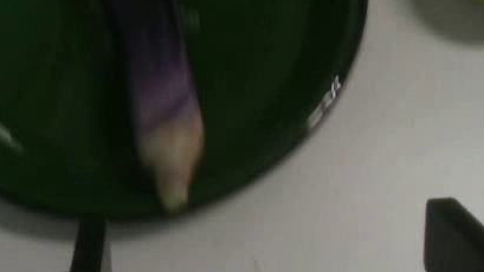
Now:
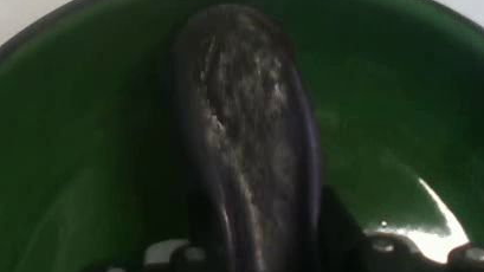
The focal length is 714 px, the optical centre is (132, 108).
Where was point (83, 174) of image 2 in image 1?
out of view
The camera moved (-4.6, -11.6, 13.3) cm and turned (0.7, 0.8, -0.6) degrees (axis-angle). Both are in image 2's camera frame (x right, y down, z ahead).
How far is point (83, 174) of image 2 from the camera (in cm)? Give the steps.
Match in image 1: out of view, so can't triangulate
Depth ≈ 22.7 cm
